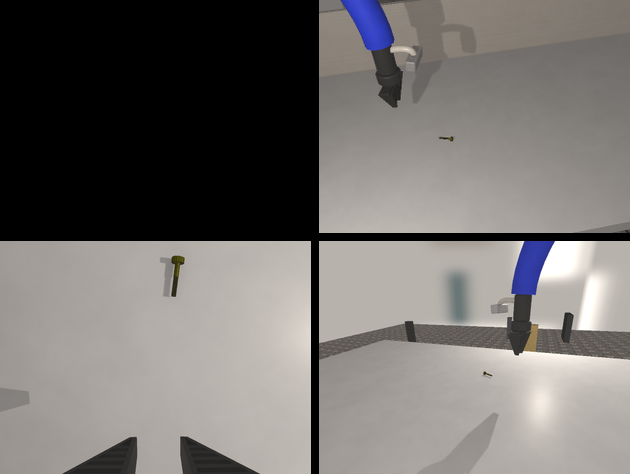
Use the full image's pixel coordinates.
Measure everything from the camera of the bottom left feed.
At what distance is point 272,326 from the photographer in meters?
0.205

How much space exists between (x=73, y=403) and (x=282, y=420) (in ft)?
0.722

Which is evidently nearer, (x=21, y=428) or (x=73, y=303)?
(x=73, y=303)

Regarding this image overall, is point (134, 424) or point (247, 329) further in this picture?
point (134, 424)

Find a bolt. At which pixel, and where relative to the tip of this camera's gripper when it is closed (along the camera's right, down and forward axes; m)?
[177,263], offset (0.018, -0.135, 0.076)

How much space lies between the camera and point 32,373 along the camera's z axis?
23.0 cm

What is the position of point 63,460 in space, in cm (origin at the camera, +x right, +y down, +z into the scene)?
(-10.5, 11.7, 24.3)

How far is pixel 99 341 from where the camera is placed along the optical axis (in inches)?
8.62

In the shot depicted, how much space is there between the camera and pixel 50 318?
0.719 feet

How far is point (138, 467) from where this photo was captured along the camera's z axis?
238 mm

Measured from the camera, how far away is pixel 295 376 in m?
0.211

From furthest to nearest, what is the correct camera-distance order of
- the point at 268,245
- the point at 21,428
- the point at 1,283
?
the point at 21,428
the point at 1,283
the point at 268,245

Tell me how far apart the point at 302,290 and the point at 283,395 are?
10.3 centimetres

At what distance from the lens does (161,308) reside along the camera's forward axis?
21.0 centimetres

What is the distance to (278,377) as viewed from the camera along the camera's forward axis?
0.212 meters

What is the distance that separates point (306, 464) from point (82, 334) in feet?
0.887

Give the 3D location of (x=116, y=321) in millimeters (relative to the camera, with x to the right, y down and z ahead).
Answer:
(-40, -37, 215)

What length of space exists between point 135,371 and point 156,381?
2.4cm
